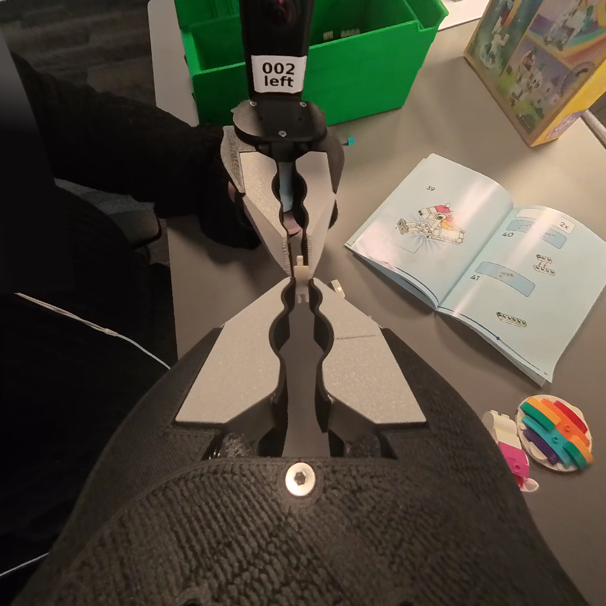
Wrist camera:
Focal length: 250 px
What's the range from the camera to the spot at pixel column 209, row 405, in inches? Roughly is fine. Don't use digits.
three inches

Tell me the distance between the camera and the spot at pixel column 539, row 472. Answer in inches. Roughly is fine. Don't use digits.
nine inches

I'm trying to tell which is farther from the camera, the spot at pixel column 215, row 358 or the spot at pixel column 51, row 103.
the spot at pixel column 51, row 103

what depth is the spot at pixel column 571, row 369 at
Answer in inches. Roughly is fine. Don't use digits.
ten inches

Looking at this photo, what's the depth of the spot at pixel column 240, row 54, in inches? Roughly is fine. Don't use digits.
sixteen inches

